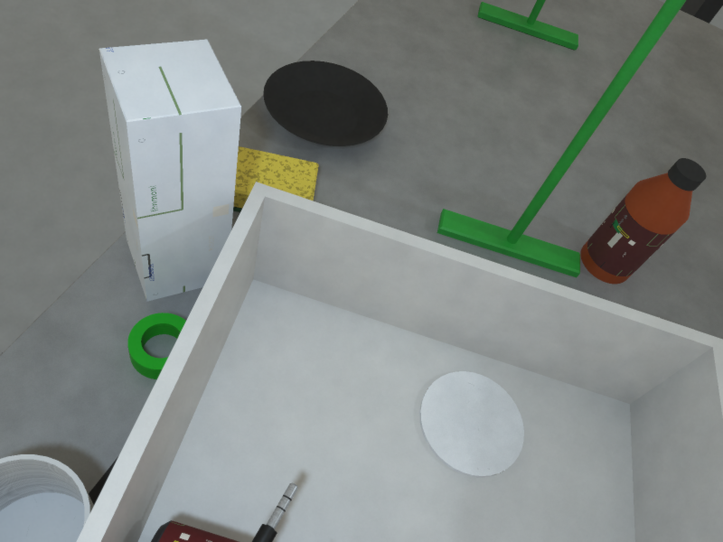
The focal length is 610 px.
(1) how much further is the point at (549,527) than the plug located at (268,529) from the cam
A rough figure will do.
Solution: 13 cm.
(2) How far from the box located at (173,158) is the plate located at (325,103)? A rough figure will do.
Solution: 36 cm.
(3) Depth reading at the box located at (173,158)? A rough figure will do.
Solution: 41 cm.
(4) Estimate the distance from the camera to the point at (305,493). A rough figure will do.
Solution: 47 cm.
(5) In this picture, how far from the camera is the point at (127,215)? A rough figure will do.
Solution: 50 cm.
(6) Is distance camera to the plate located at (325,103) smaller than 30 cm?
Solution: No.
